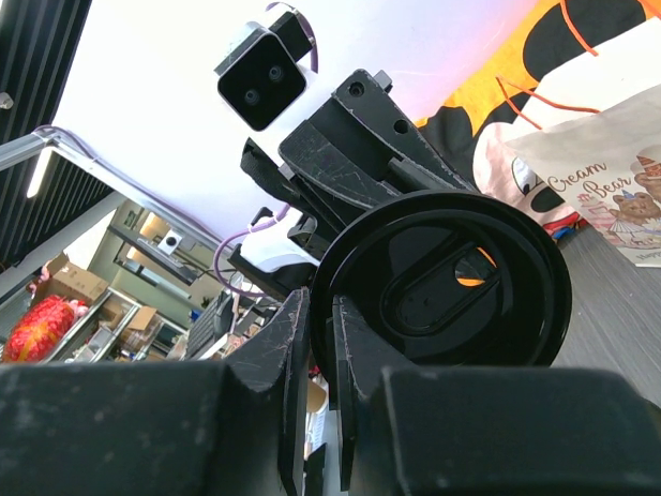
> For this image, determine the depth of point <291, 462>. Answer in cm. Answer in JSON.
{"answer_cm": 8}
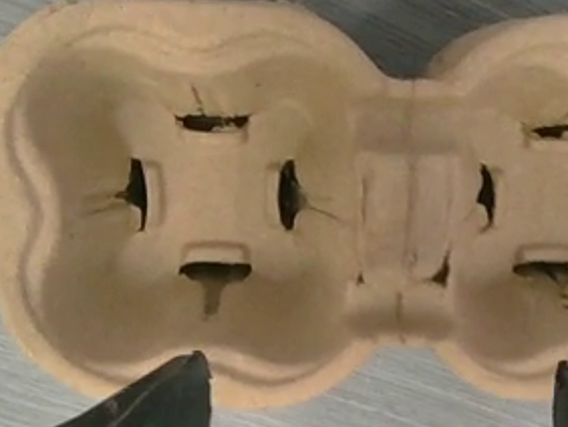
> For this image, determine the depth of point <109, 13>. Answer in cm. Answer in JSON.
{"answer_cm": 20}
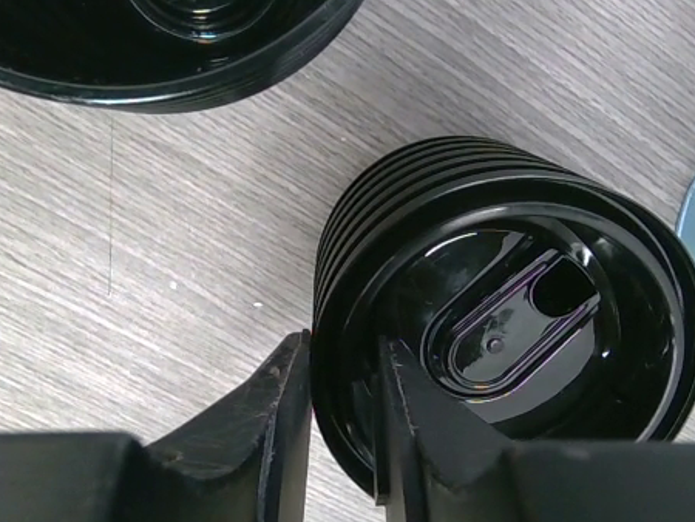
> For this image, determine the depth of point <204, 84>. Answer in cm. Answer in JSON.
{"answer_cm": 9}
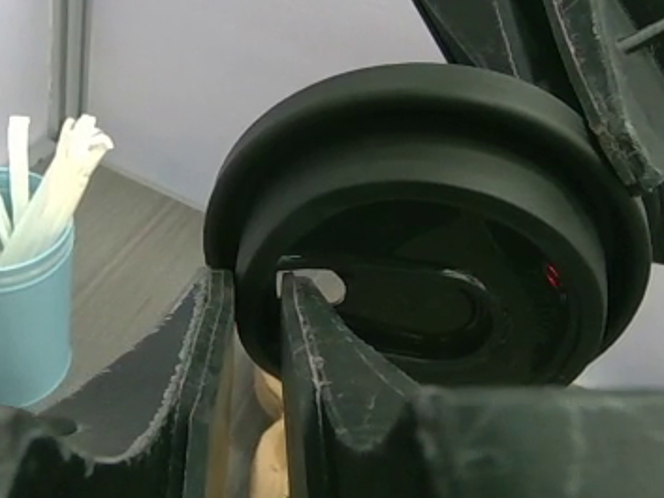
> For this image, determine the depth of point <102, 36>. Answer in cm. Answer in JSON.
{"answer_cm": 75}
